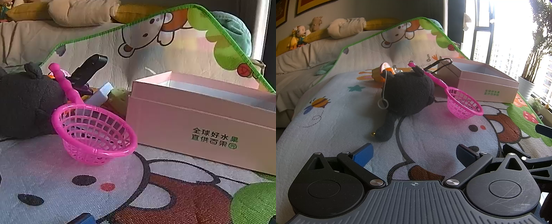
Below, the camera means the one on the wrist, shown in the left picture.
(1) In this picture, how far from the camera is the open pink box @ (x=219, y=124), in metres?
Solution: 0.253
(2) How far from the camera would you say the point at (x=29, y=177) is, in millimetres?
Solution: 198
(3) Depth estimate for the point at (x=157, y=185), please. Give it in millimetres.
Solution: 210
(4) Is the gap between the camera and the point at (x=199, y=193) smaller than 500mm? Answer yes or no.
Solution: yes
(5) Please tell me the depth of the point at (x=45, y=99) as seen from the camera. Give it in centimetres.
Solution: 24.9
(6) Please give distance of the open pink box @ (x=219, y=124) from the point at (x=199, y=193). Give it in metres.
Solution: 0.079
